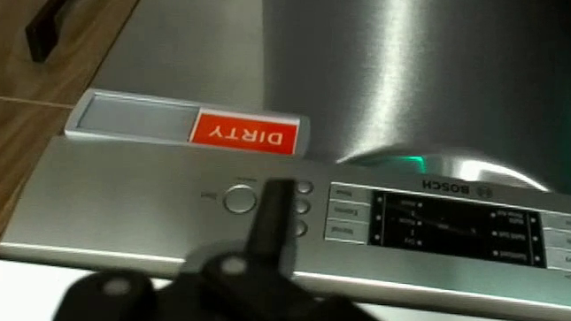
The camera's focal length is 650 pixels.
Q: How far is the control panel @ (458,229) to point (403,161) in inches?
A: 3.0
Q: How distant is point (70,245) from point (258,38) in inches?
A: 10.2
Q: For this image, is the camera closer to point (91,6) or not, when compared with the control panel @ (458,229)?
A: Nope
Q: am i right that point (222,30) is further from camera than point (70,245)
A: Yep
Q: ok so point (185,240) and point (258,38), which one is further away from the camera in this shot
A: point (258,38)
